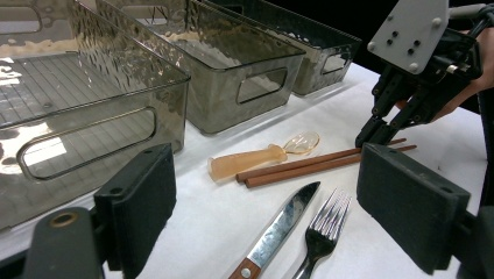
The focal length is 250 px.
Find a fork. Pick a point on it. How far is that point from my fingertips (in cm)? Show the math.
Where the fingertips would meet: pixel (268, 156), depth ≈ 11.4 cm
Fork: pixel (323, 231), depth ≈ 20.2 cm
Ahead = object depth - fingertip depth = 20.2 - 11.4 = 8.8 cm
Right of the fingertips ≈ 5.2 cm
Down from the fingertips ≈ 6.6 cm
Total distance = sqrt(ahead^2 + right^2 + down^2) = sqrt(8.8^2 + 5.2^2 + 6.6^2) = 12.2 cm
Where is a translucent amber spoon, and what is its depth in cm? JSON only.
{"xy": [225, 165], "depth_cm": 22.3}
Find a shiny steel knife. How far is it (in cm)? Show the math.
Location: (256, 260)
Edge pixels: (269, 226), (285, 238)
Span in pixels = sqrt((285 - 269)^2 + (238 - 226)^2) = 20 px
True span ≈ 1.5 cm
Distance = focal length * true span / span in pixels = 250 * 1.5 / 20 = 18.8 cm
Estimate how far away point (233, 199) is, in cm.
21.1
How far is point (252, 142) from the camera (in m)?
0.278
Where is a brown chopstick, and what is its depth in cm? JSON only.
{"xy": [256, 181], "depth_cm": 22.6}
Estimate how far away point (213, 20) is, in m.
0.408
